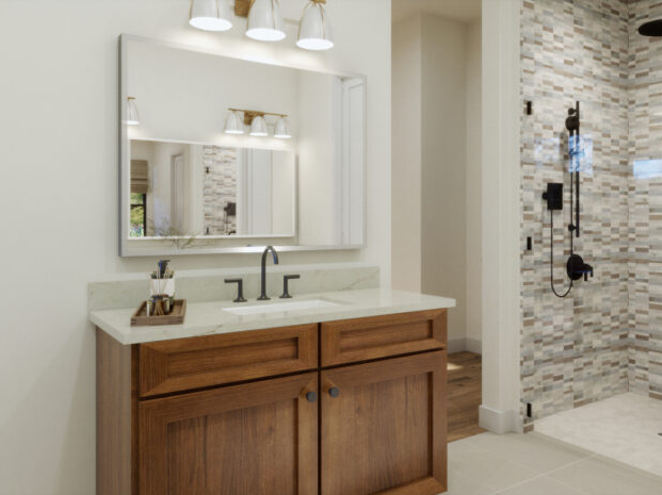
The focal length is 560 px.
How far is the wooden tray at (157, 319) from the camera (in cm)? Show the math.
Edges: (132, 314), (186, 311)
Real size ~ 17.7 cm
Size in pixels = sqrt((186 - 132)**2 + (314 - 311)**2) = 54 px
Depth = focal length * real size / size in pixels = 560 * 17.7 / 54 = 183.6 cm
